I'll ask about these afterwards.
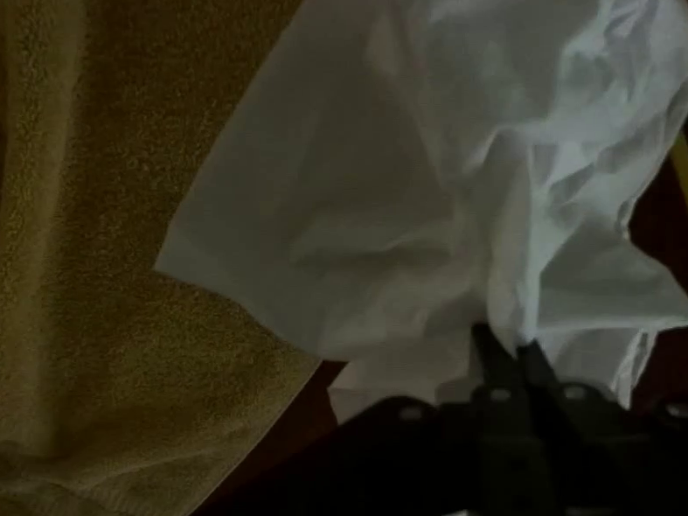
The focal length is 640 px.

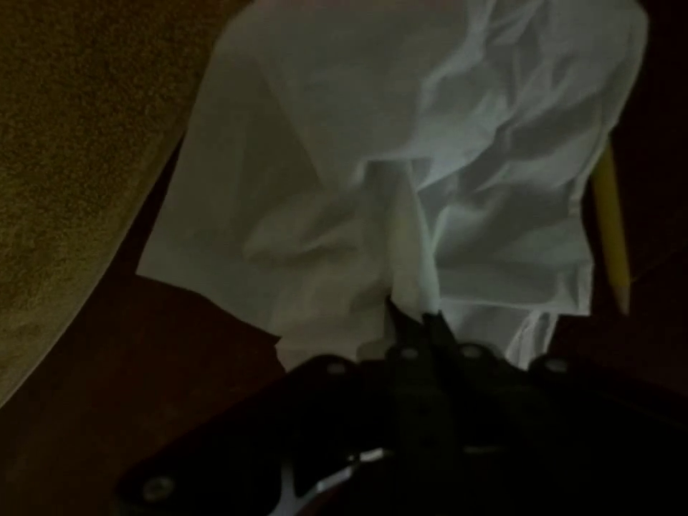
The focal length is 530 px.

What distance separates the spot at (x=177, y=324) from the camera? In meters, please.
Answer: The camera is 0.259 meters from the spot at (x=177, y=324).
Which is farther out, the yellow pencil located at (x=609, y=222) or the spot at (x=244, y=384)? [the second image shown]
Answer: The spot at (x=244, y=384) is the farther one.
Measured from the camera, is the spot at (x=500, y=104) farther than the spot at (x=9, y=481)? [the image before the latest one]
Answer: No
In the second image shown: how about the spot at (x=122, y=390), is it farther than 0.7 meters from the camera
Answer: No
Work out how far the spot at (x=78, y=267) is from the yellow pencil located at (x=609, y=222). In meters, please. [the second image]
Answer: Straight line: 0.225 meters.
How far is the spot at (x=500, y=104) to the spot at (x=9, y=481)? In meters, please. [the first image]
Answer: Estimated: 0.449 meters.
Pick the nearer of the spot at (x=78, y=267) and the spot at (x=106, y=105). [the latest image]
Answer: That would be the spot at (x=106, y=105).
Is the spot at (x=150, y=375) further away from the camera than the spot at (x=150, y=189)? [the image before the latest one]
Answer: Yes
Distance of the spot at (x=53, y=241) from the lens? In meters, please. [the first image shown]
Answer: About 0.343 meters from the camera.
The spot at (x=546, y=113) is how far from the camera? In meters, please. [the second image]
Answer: It's 0.171 meters away.
